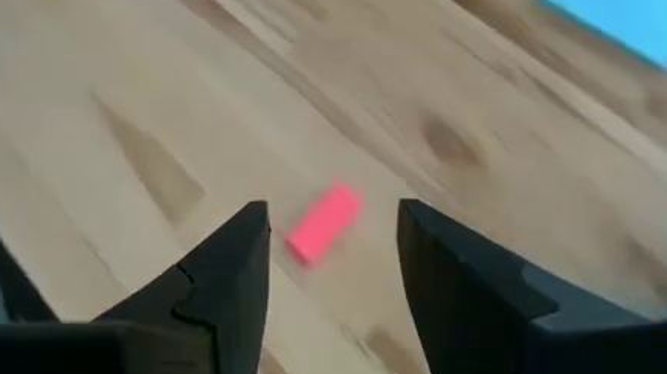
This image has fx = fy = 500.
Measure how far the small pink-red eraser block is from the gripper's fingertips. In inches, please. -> 6.8 in
